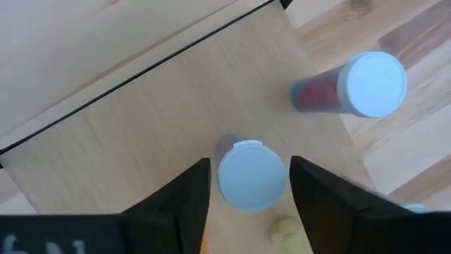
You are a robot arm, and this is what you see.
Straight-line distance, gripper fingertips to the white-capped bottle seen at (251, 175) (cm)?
1.9 cm

